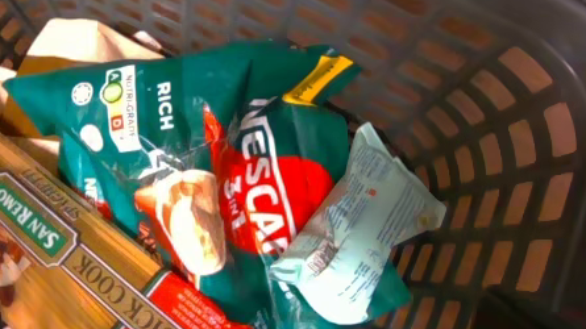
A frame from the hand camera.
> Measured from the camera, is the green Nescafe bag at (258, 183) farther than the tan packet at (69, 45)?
No
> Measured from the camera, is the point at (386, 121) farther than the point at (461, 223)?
Yes
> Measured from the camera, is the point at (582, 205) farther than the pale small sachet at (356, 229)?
No
